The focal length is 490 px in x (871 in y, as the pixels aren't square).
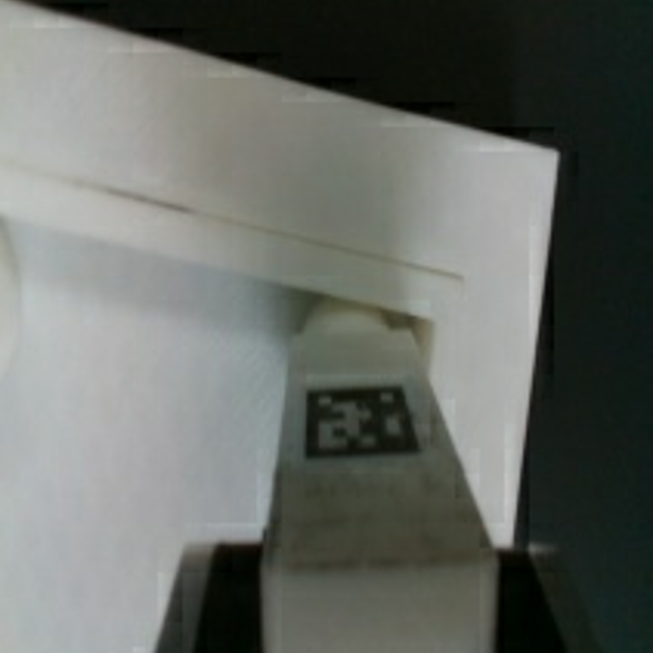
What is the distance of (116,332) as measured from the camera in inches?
5.77

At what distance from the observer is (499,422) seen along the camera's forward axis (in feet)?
0.41

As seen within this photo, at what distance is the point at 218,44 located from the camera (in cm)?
13.9

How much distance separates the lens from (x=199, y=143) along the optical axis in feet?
0.38

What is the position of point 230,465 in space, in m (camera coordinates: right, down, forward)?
(-0.030, 0.024, 0.152)

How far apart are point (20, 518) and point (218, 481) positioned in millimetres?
62

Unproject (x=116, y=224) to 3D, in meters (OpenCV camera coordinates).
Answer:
(-0.050, -0.014, 0.117)

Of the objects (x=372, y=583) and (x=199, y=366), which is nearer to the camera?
(x=372, y=583)

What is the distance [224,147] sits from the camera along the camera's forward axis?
11.5 centimetres

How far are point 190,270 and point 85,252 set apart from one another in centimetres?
3.0

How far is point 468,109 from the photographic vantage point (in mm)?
141

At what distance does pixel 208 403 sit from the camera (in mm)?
150

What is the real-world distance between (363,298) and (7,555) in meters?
0.12

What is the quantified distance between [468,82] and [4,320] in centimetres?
13.7

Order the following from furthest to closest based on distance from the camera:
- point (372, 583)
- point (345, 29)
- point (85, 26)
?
point (345, 29)
point (85, 26)
point (372, 583)

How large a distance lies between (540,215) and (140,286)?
0.11 meters

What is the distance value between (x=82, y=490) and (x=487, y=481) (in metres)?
0.12

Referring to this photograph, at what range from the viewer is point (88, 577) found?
0.515ft

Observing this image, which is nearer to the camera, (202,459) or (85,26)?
(85,26)

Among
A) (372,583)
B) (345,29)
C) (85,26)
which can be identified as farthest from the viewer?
(345,29)

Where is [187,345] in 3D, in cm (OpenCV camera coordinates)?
(-4.2, 0.3, 14.7)

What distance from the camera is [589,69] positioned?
0.460 ft

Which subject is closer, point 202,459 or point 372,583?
point 372,583
